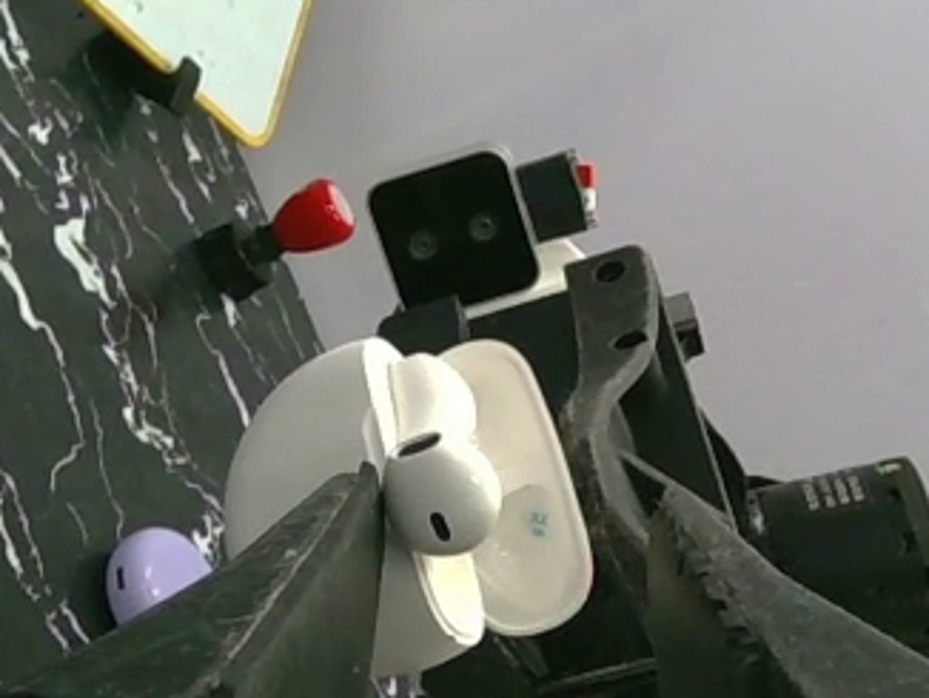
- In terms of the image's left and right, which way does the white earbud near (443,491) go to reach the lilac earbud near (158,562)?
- left
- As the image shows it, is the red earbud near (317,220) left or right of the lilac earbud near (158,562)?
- right
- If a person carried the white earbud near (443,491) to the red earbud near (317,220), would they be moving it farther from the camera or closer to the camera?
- farther
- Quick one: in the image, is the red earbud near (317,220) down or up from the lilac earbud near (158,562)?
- up
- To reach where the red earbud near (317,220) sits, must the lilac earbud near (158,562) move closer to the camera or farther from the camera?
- farther
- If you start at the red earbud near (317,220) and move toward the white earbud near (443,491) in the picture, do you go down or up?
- down
